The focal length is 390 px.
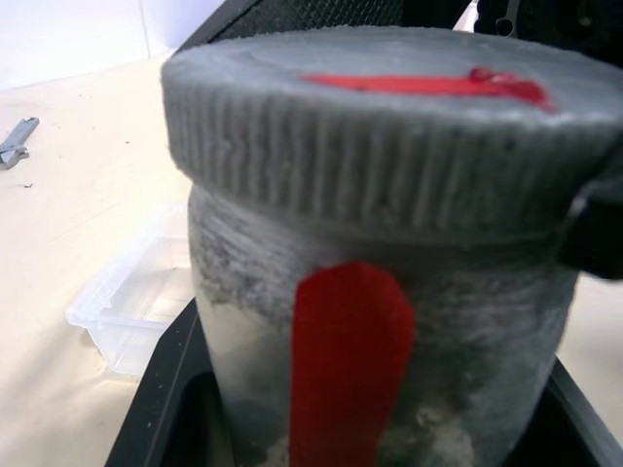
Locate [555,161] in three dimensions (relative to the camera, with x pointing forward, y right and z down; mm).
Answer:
(45, 29, -9)

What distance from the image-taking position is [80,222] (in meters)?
0.28

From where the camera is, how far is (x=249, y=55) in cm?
6.0

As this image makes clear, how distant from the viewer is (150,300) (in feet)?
0.73

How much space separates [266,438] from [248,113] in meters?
0.05

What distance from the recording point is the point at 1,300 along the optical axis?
0.22 meters

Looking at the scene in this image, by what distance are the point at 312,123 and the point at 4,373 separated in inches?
8.68

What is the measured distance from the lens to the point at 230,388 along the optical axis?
2.41 inches

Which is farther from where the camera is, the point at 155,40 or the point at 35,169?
the point at 155,40

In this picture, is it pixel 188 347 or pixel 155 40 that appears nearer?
pixel 188 347

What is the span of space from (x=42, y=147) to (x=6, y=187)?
76 millimetres

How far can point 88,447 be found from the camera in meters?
0.16

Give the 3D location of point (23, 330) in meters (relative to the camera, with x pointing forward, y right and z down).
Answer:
(0.204, -0.155, 0.052)

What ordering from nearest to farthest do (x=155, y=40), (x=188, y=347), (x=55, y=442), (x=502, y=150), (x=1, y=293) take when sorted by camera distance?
(x=502, y=150) < (x=188, y=347) < (x=55, y=442) < (x=1, y=293) < (x=155, y=40)

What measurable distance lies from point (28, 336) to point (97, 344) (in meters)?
0.04

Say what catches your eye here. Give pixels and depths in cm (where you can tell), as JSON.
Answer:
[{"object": "round grey plastic lid", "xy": [389, 126], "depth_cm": 4.4}, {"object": "shallow clear plastic box", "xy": [132, 301]}]

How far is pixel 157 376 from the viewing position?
2.42 inches

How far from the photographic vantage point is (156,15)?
632 millimetres
